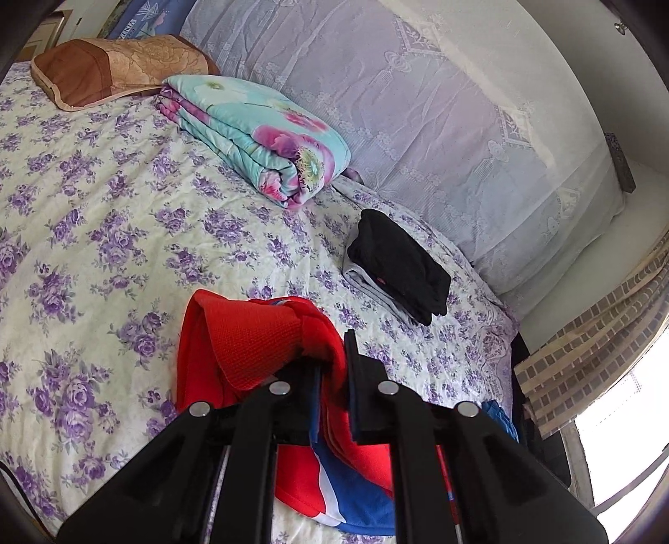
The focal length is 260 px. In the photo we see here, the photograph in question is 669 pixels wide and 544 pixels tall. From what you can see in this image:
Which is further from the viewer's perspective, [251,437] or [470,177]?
[470,177]

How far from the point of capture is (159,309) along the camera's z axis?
0.641 ft

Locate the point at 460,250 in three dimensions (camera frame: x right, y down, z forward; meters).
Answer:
(0.466, -0.089, 0.854)

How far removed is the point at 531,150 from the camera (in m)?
0.639

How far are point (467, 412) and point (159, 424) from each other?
0.642 feet

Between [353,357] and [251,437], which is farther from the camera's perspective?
[353,357]

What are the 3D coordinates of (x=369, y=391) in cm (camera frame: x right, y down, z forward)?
(1.3, 3.9, 8.0)

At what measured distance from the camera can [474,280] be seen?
86.5 cm

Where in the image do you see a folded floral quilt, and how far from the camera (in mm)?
(259, 134), 412 mm

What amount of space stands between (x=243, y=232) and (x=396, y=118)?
642 millimetres

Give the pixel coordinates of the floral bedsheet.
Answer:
(104,234)

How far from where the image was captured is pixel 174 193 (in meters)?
0.290

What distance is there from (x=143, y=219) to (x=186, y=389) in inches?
7.99

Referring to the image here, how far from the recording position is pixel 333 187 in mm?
751

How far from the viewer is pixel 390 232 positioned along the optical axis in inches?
22.14

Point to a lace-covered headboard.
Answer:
(439, 125)

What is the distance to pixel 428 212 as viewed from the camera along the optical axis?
81.0 cm

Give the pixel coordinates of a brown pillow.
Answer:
[113,71]

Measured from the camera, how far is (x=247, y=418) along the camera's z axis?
0.063 metres

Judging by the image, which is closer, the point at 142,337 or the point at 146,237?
the point at 142,337

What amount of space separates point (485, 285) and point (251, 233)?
0.920 metres
